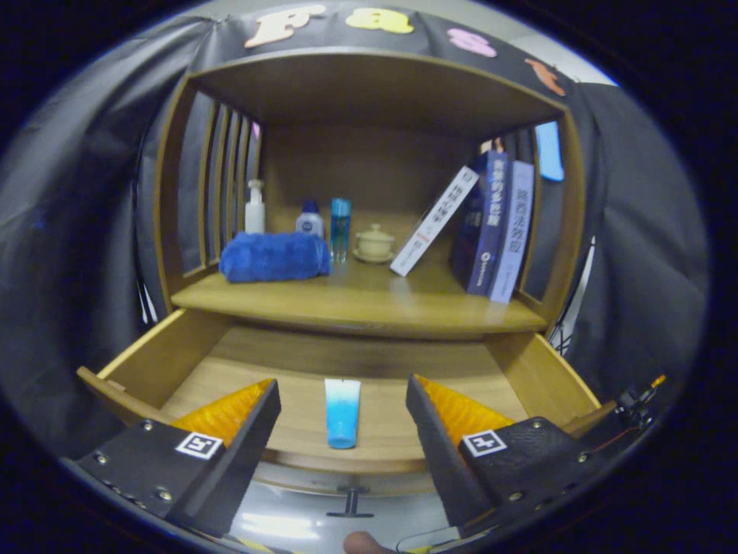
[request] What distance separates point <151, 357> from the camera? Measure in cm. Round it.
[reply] 20cm.
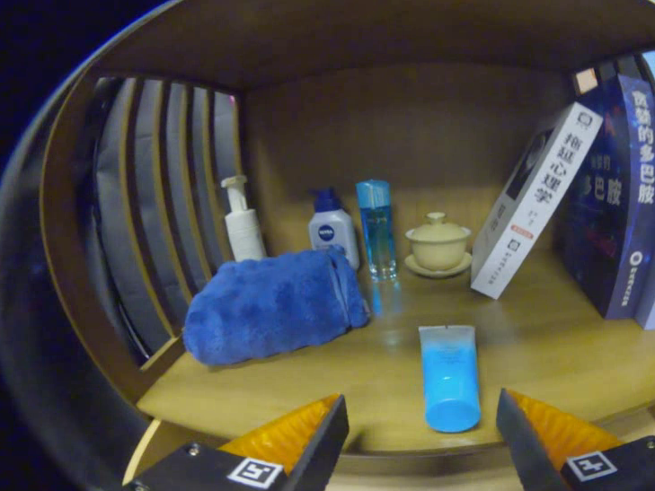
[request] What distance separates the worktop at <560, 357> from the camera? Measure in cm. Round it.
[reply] 17cm.
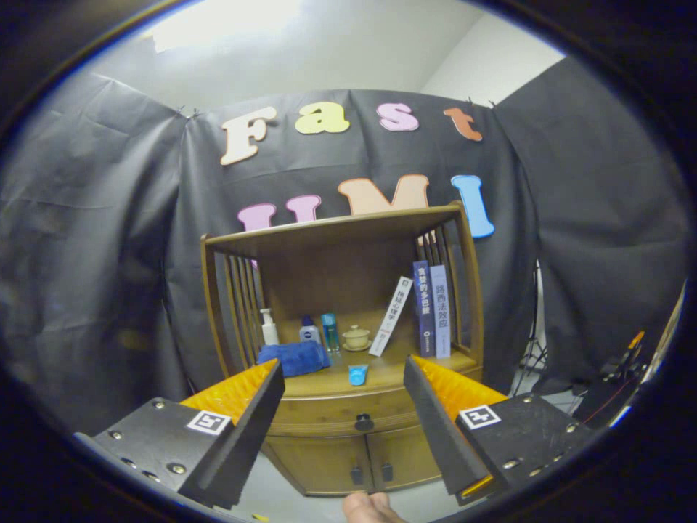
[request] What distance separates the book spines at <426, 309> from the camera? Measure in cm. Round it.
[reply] 54cm.
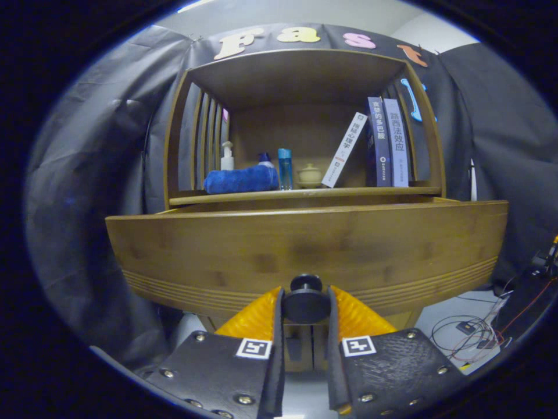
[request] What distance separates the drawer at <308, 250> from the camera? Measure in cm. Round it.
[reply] 16cm.
